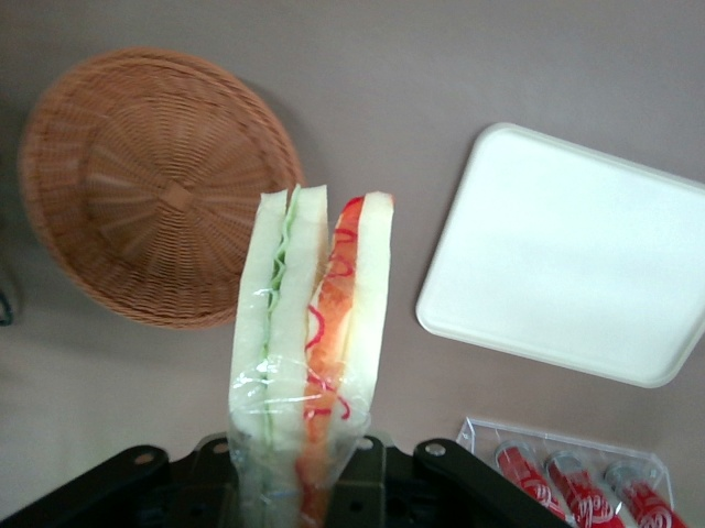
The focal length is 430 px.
How much distance separates the camera from the spot at pixel (241, 320) in cm? Tell me briefly. I'd estimate 11.6 cm.
Where in the image do you see the sandwich, and how far from the camera (in cm)? (314, 319), 11.3 cm
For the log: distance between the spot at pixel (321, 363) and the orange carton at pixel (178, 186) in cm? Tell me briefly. I don't see any orange carton in this image.
Find any basket. Give the pixel, then the depth in cm. (144, 187), 48.7 cm
